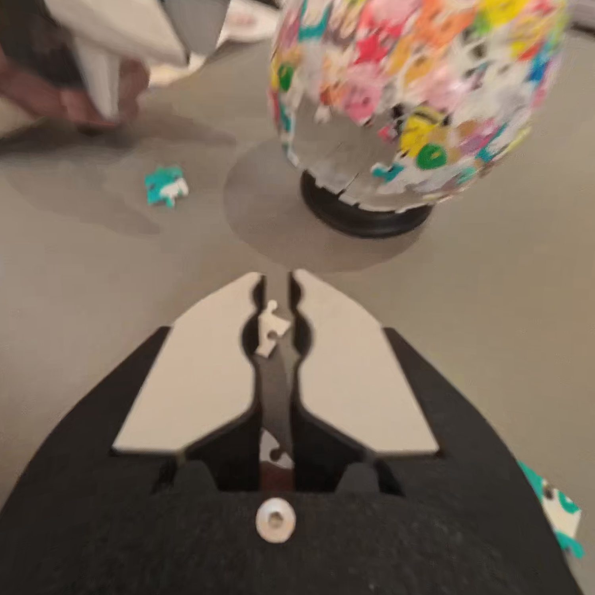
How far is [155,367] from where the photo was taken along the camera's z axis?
0.258 ft

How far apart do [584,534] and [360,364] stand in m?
0.147

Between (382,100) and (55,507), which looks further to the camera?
(382,100)

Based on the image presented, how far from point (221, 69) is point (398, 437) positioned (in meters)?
0.334

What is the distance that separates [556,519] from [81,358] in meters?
0.236

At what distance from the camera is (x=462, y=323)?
185 millimetres

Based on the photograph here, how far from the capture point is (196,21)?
0.617 feet

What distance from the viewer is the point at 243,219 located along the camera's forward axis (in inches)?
8.34

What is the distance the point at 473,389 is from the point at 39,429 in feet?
0.715

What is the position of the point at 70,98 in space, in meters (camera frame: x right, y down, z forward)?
(-0.135, -0.117, 0.183)

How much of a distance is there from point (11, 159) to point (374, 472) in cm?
31.6

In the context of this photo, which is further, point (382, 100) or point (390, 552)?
point (382, 100)

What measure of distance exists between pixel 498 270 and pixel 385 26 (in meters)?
0.148

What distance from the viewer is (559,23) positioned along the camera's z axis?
12.0 centimetres

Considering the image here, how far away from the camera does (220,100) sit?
0.267 m

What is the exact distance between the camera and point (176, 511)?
49mm

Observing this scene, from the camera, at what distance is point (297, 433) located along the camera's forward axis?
7.5 centimetres

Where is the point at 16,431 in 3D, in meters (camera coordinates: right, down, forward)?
(-0.138, 0.066, 0.149)

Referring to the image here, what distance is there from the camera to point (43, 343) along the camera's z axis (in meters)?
0.169

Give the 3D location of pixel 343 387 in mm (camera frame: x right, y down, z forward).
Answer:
(11, 22, 77)
